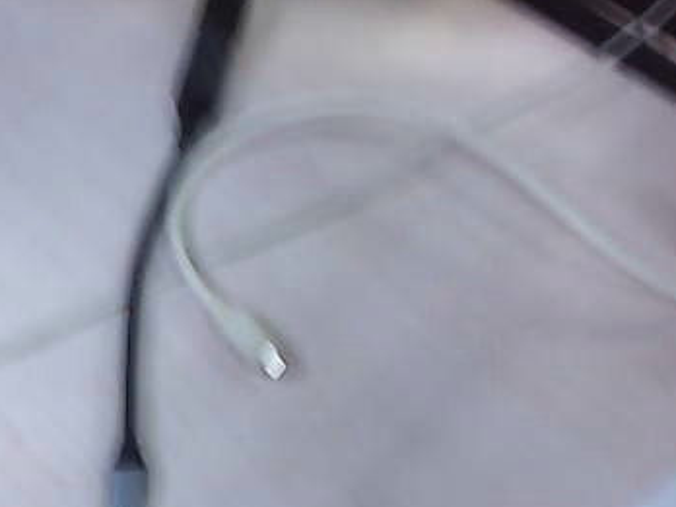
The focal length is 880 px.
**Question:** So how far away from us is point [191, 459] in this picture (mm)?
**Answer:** 292 mm.

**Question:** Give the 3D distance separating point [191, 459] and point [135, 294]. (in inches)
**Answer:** 2.7 in.

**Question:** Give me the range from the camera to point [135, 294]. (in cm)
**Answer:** 32.5 cm.

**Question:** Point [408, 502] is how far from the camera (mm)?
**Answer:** 291 mm.

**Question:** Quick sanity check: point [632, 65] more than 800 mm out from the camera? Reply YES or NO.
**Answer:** NO.

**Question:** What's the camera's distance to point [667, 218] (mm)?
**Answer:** 374 mm.

